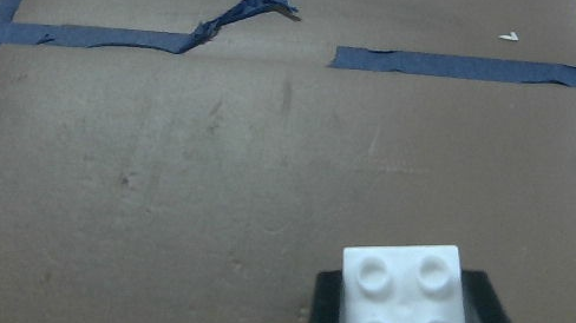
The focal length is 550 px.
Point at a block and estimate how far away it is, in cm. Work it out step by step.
Position in the image: (401, 311)
Opposite edges: (342, 313), (463, 311)
Span in pixels = √((463 - 342)² + (313 - 311)²) = 121 px
Physical span ≈ 3.1 cm
Depth = focal length × physical span / span in pixels = 550 × 3.1 / 121 = 14.1 cm
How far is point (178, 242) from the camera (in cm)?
17.6
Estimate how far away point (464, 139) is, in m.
0.20
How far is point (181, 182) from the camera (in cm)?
18.6
